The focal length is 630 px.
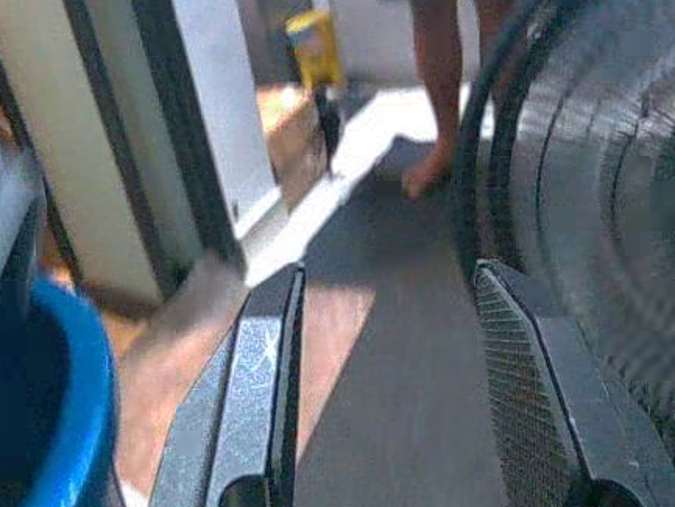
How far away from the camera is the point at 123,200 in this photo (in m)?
1.049

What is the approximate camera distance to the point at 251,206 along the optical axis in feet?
4.203

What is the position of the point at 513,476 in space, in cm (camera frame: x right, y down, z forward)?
(2.5, 3.1, 9.3)

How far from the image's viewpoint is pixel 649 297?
0.349 m

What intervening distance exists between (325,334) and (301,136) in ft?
1.982

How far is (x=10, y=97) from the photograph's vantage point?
1.084 m

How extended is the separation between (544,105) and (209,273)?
90.1 centimetres

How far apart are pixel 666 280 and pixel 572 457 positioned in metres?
0.309

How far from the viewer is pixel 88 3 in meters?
0.921

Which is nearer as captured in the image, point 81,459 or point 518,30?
point 81,459

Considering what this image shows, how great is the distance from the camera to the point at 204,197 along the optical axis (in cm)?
116.1

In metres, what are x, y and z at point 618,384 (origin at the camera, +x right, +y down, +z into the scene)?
(0.035, 0.016, 0.081)

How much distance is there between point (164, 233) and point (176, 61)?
297 mm

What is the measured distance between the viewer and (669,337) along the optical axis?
35.0 centimetres

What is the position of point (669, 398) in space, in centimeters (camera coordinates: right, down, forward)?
(18.2, 7.9, 35.6)

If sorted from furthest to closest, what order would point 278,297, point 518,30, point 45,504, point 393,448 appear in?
point 393,448
point 518,30
point 45,504
point 278,297

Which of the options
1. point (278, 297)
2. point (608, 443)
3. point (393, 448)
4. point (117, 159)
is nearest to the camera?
point (608, 443)

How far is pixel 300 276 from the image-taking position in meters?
0.105

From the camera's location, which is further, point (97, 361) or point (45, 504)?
point (97, 361)

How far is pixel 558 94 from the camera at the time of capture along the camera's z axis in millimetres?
342

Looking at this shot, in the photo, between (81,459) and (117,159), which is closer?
(81,459)

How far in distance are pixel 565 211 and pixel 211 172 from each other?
88.2 centimetres

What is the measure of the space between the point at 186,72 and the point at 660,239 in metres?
0.910
